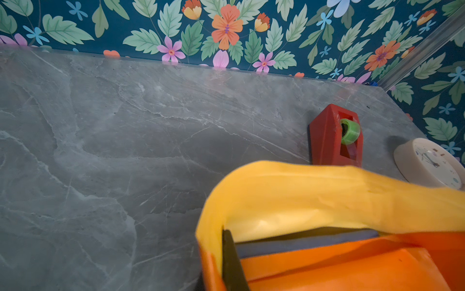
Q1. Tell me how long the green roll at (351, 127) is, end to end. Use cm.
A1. 3.7 cm.

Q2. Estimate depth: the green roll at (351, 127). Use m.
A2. 0.271 m.

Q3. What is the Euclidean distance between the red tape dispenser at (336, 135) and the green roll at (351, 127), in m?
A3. 0.025 m.

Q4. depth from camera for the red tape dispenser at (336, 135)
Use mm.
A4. 275 mm.

